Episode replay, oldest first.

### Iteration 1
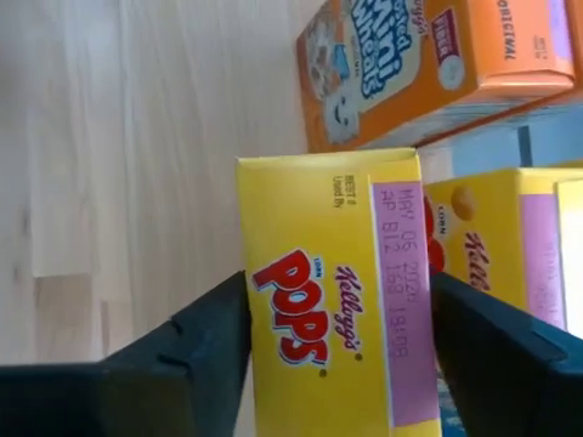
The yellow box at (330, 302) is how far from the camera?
86 mm
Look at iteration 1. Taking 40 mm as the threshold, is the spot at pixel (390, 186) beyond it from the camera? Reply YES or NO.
YES

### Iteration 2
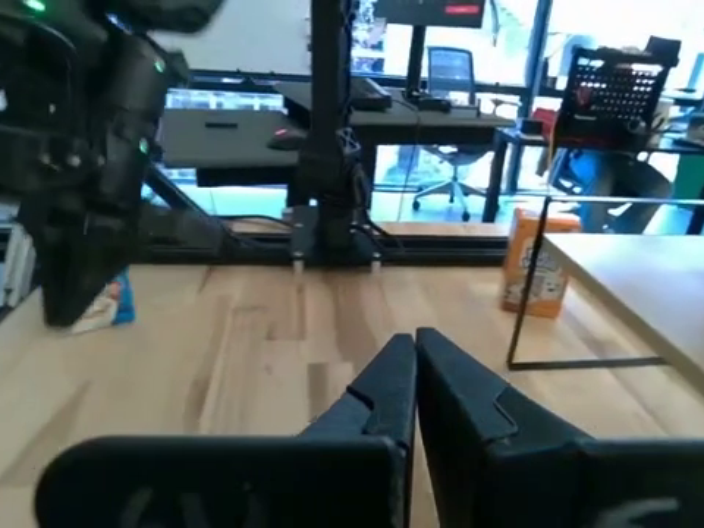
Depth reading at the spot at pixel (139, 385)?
430 mm
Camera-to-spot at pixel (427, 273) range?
675 mm

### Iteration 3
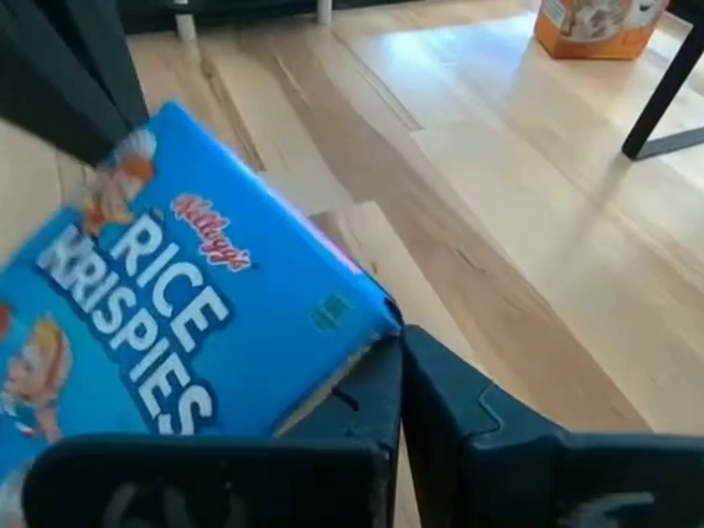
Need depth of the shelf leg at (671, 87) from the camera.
257 mm
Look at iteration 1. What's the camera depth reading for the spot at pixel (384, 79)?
146 mm

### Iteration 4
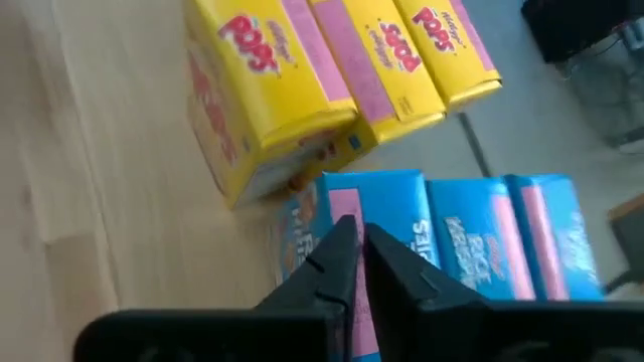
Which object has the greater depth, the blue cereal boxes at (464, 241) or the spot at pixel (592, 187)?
the spot at pixel (592, 187)
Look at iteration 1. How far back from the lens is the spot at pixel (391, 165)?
84 mm
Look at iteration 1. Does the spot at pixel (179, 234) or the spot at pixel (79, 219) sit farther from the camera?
the spot at pixel (79, 219)
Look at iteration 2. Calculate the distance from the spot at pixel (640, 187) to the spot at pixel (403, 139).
2545 mm
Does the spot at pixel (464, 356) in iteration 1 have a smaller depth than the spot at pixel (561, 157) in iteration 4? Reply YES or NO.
YES
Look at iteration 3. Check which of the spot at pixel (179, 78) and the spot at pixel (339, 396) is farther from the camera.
the spot at pixel (179, 78)
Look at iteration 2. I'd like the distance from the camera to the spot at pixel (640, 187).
2921 mm
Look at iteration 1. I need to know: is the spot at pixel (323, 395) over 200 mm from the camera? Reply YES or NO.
NO
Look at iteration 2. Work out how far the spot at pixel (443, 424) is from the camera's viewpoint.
77 mm
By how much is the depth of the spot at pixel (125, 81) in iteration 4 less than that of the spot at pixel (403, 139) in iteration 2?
841 mm
